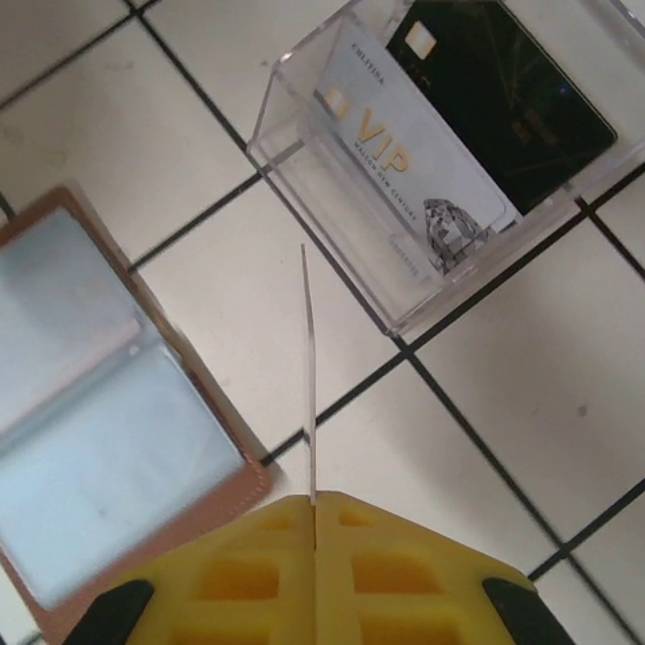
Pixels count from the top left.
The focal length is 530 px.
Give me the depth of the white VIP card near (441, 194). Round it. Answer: I'd say 7 in.
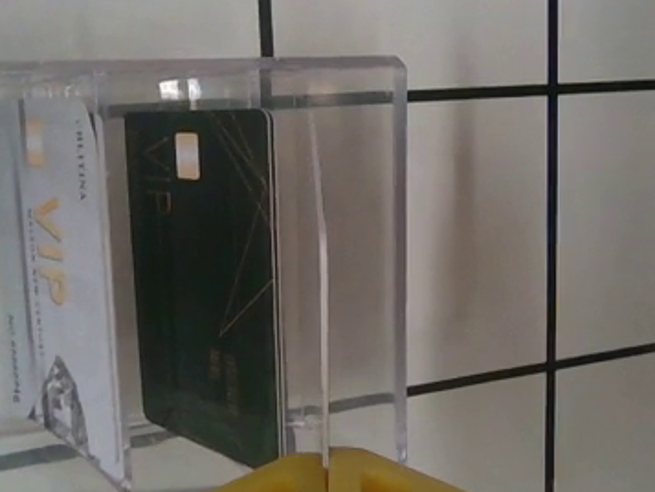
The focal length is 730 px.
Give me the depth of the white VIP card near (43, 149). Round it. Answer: I'd say 7 in.
